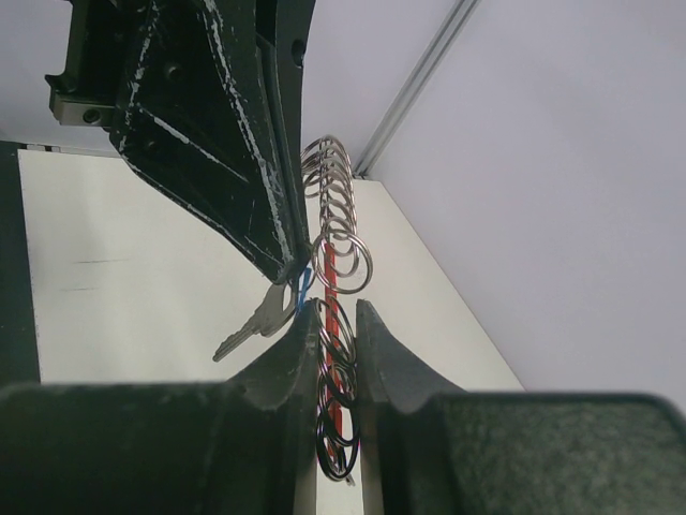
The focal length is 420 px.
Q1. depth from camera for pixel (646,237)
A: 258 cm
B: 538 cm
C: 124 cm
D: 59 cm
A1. D

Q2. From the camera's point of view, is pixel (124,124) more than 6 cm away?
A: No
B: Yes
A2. B

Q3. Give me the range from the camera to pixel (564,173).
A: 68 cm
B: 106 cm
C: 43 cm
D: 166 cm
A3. A

